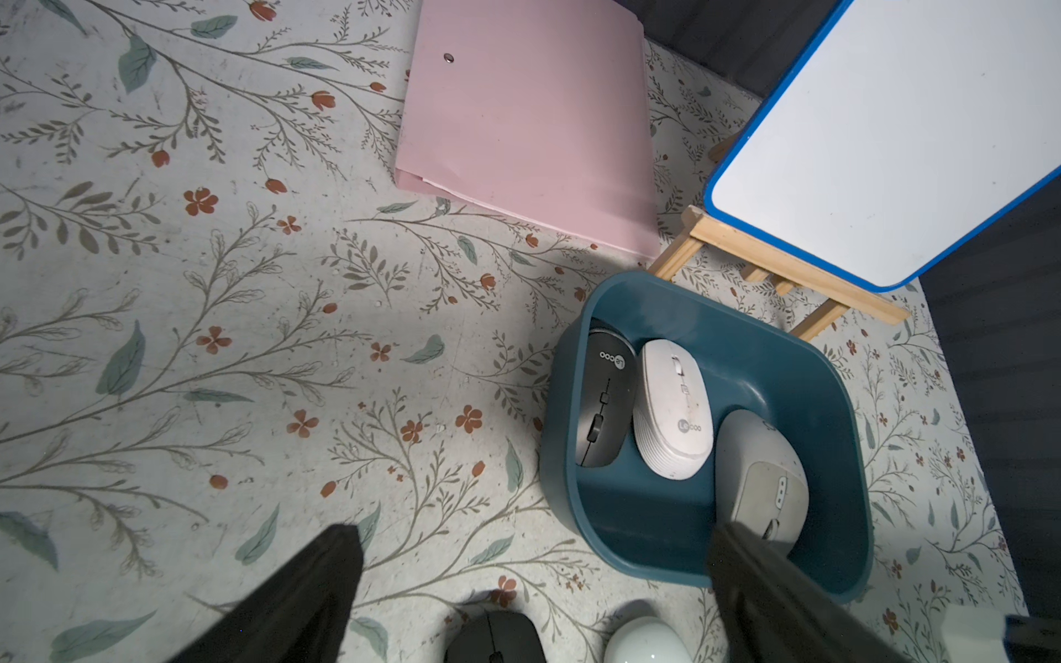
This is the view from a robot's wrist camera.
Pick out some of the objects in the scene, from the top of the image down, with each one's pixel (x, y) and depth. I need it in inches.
1. pink folder: [535, 111]; 12.6 in
2. whiteboard: [904, 129]; 9.0 in
3. wooden easel: [765, 261]; 10.6 in
4. black computer mouse: [610, 378]; 9.8 in
5. white computer mouse: [673, 420]; 10.2 in
6. white computer mouse: [761, 480]; 10.5 in
7. blue plastic bin: [642, 523]; 10.2 in

